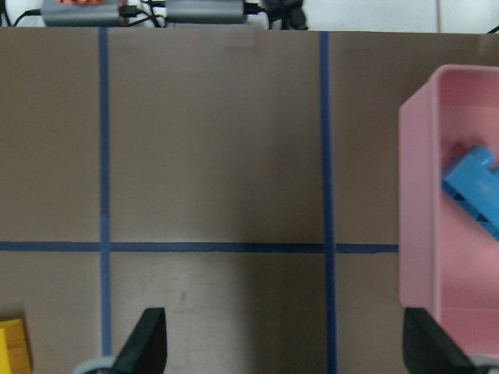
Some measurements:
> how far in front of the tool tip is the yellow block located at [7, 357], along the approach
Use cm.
Roughly 21 cm.
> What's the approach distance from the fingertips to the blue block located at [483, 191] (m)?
Approximately 0.23 m.
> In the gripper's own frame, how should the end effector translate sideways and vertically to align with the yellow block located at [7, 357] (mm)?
It's 266 mm to the left and 153 mm down.
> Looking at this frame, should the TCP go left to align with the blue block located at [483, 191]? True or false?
False.
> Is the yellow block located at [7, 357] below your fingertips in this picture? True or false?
True.
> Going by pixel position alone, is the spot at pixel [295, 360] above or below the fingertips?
In the photo, the spot at pixel [295, 360] is below the fingertips.
